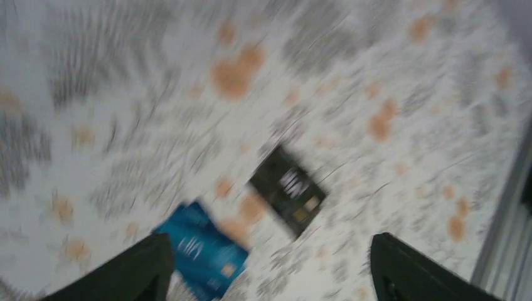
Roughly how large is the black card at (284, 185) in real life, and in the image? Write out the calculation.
Actual span ≈ 8.7 cm
Opposite edges: (262, 162), (313, 217)
Span in the image = √((313 − 262)² + (217 − 162)²) = 75 px
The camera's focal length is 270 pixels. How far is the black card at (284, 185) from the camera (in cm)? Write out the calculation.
Distance from the camera = focal length × actual span / span in the image = 270 × 8.7 / 75 = 31.3 cm
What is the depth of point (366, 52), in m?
0.40
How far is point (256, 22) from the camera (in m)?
0.33
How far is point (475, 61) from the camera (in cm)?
53.0
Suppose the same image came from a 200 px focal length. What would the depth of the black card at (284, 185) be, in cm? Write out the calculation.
Distance from the camera = focal length × actual span / span in the image = 200 × 8.7 / 75 = 23.2 cm
